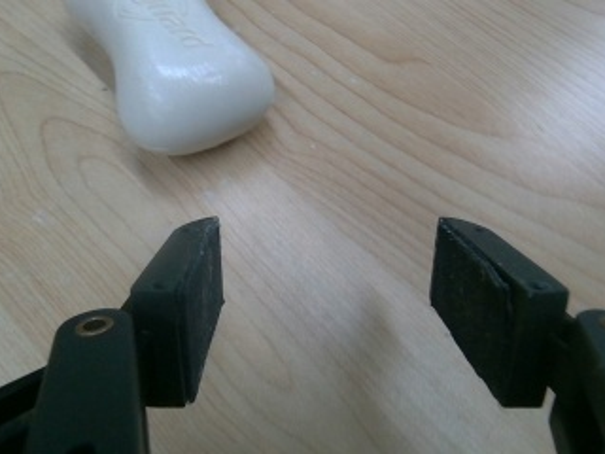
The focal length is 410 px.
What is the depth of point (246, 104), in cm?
13.2
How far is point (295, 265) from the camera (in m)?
0.132
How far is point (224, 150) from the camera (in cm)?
14.8
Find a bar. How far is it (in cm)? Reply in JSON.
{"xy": [182, 70], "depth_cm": 12.4}
